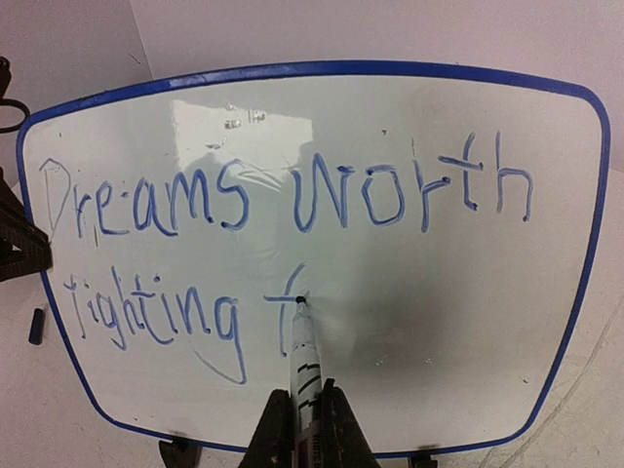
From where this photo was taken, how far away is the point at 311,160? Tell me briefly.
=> About 0.122 m from the camera.
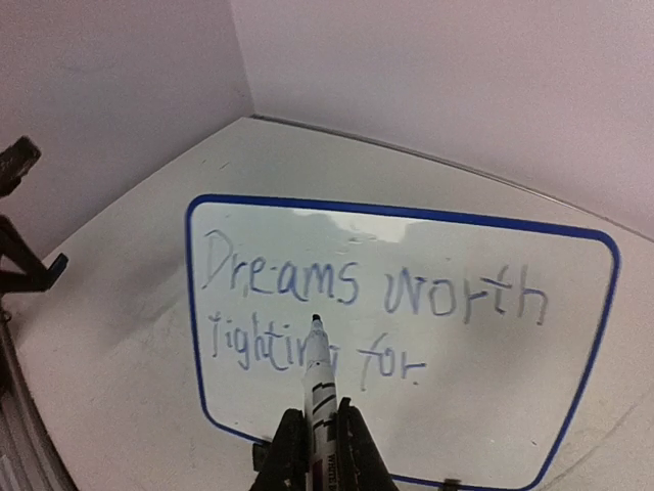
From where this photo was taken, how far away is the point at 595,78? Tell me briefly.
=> About 0.344 m from the camera.
